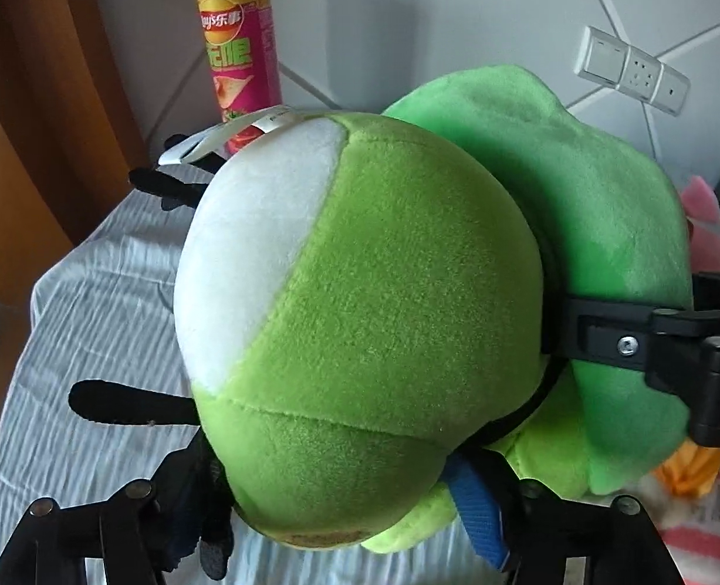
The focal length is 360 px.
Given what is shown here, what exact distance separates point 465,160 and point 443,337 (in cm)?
4.4

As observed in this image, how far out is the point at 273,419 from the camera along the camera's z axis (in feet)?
0.22

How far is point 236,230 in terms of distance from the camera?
0.241ft

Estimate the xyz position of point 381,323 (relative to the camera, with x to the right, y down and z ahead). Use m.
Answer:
(0.004, 0.006, 0.070)

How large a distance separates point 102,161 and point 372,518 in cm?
48.1

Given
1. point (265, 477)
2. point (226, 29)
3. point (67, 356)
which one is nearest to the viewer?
point (265, 477)

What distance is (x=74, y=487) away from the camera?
0.503 ft

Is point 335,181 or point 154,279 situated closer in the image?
point 335,181

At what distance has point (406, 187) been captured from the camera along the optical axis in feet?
0.24

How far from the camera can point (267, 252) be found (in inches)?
2.81

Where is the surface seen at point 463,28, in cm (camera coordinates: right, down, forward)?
(13.6, -33.4, 35.4)

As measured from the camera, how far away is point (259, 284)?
7.0 cm

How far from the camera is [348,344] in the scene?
0.07 meters

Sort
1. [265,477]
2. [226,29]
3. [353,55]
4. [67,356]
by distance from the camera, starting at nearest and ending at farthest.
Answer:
1. [265,477]
2. [67,356]
3. [226,29]
4. [353,55]

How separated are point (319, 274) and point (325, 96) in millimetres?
445

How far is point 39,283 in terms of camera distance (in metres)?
0.25

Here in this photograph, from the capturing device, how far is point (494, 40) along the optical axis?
0.36 m

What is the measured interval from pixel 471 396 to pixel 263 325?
1.85 inches

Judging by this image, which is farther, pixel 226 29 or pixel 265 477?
pixel 226 29

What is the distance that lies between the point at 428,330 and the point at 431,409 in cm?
1.7

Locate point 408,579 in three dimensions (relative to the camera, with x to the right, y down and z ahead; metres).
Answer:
(0.028, 0.148, 0.144)

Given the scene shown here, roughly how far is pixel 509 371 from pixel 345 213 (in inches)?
2.01

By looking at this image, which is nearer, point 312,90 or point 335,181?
point 335,181
